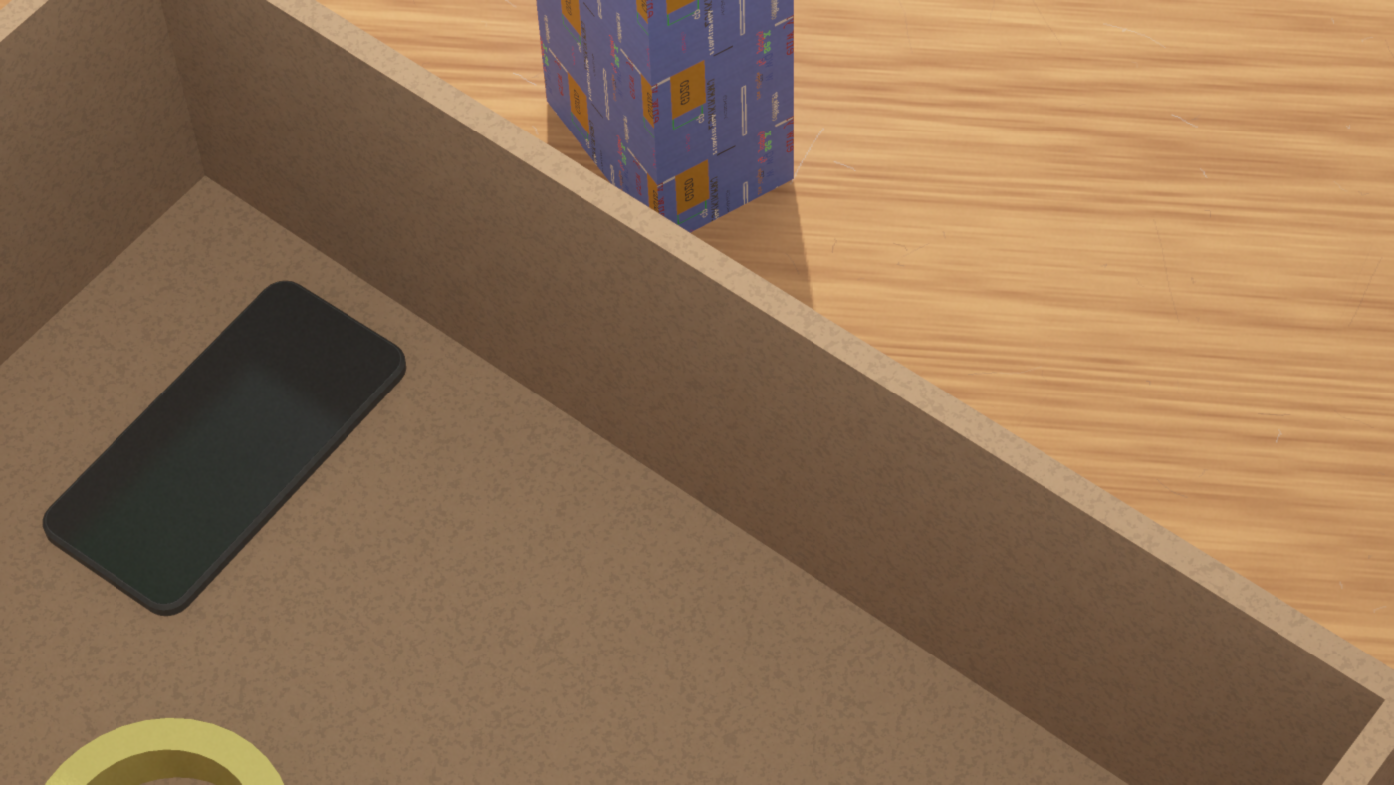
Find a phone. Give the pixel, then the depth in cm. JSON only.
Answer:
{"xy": [224, 447], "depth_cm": 129.4}

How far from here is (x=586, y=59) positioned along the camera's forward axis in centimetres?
132.4

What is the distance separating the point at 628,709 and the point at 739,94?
265mm

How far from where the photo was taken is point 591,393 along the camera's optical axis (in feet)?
4.193

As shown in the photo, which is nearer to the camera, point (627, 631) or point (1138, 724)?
point (1138, 724)

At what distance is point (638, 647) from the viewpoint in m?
1.246

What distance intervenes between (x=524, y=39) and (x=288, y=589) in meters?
0.304

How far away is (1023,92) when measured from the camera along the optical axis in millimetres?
1402

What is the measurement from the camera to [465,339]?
1.323 m

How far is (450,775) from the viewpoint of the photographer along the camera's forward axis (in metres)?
1.217

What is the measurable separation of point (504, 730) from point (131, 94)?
31.4cm

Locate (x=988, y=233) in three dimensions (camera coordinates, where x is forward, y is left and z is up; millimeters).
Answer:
(1359, -127, 69)

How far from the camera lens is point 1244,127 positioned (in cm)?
138.8

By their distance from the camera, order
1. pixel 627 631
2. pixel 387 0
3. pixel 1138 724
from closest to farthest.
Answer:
1. pixel 1138 724
2. pixel 627 631
3. pixel 387 0

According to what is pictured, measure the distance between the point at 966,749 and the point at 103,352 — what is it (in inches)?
16.12

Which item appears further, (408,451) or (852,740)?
(408,451)

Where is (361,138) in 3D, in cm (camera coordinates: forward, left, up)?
(125.1, 13.5, 10.2)

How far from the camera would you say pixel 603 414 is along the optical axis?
4.215 feet
